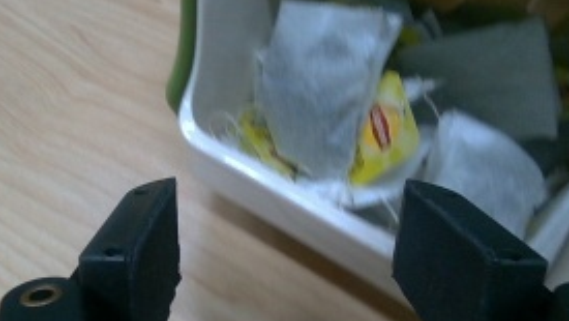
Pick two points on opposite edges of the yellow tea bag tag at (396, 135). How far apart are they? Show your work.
True size ≈ 1.9 cm
Edges: (366, 125), (417, 142)
Size in the image = √((417 - 366)² + (142 - 125)²) = 54 px
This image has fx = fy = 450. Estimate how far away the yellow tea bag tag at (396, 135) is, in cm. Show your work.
Depth = focal length × true size / size in the image = 450 × 1.9 / 54 = 15.8 cm
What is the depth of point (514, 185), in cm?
12.7
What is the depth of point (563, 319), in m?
0.062
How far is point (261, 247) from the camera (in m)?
0.193
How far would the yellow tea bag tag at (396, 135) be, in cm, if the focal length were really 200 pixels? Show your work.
Depth = focal length × true size / size in the image = 200 × 1.9 / 54 = 7.0 cm
